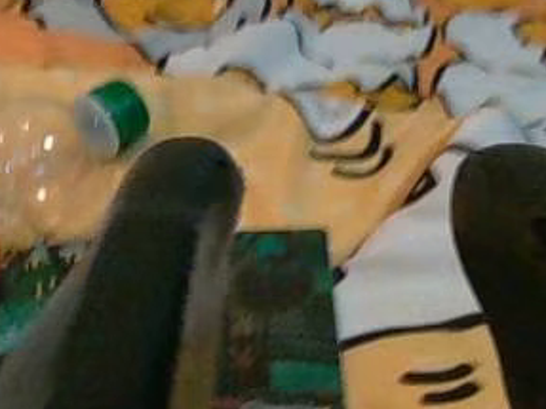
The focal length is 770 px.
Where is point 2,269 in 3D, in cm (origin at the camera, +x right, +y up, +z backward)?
(-10.0, -2.3, -29.2)

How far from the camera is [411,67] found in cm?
53.4

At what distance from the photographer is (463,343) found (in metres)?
0.256

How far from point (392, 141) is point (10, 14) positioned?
0.296m

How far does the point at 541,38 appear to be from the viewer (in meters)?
0.616

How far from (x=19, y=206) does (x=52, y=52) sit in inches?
8.44

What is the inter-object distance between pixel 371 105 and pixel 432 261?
0.198 meters

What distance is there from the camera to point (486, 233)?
0.301 ft

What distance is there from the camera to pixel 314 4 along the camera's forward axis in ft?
2.020

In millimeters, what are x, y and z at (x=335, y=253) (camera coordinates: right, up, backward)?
(25, -19, -307)

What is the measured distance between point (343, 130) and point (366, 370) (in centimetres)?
15.7

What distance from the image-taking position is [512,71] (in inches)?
21.77

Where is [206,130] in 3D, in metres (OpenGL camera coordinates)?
(-0.032, 0.036, -0.366)

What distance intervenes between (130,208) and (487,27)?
592 millimetres

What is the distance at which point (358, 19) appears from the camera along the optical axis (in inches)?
23.66

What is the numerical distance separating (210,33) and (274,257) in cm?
27.9

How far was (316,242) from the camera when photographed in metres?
0.303

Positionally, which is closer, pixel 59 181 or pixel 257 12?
pixel 59 181

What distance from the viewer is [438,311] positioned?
0.883 ft
